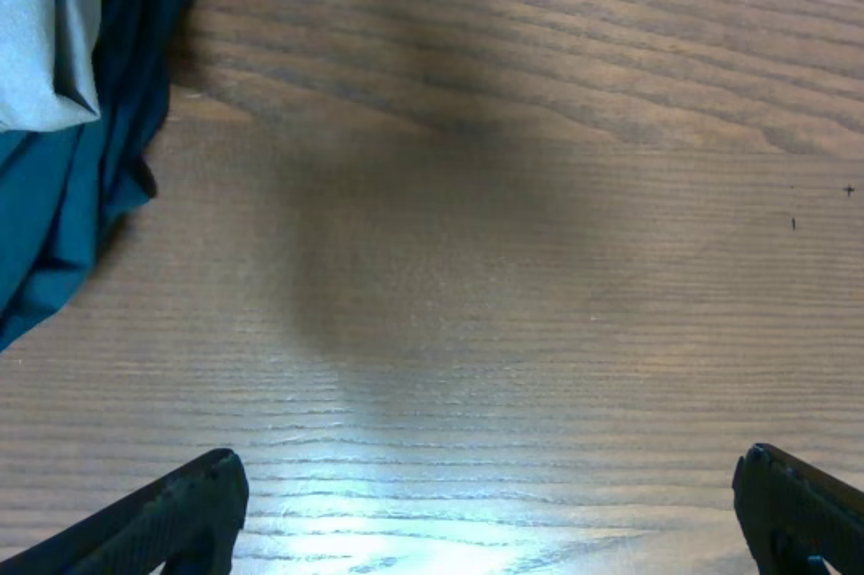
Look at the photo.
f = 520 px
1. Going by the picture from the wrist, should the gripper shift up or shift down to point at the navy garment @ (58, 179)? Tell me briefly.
Up, in the image.
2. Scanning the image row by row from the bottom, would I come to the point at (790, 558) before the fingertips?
Yes.
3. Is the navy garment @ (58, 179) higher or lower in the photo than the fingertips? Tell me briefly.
In the photo, the navy garment @ (58, 179) appears higher than the fingertips.
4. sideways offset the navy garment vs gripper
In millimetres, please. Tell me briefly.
Best guess: 141 mm to the left.
